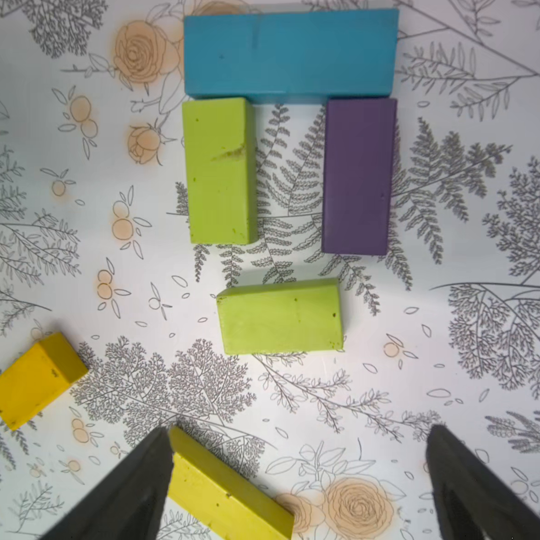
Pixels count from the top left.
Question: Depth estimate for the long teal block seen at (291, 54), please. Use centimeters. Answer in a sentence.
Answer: In this image, the depth of the long teal block seen at (291, 54) is roughly 12.6cm.

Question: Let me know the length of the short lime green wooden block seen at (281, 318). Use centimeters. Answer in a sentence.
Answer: The span of the short lime green wooden block seen at (281, 318) along its longest direction is 5.9cm.

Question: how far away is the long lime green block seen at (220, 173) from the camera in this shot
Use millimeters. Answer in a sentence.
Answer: Along the camera's viewing axis, the long lime green block seen at (220, 173) is 139mm out.

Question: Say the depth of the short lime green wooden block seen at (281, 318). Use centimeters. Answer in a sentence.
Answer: The range from the camera to the short lime green wooden block seen at (281, 318) is 14.7cm.

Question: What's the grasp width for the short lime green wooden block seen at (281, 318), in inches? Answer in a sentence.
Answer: The estimated width of the short lime green wooden block seen at (281, 318) is 1.3in.

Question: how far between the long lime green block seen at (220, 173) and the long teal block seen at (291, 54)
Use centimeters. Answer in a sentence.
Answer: Taking depth into account, the long lime green block seen at (220, 173) and the long teal block seen at (291, 54) are 5.4cm apart.

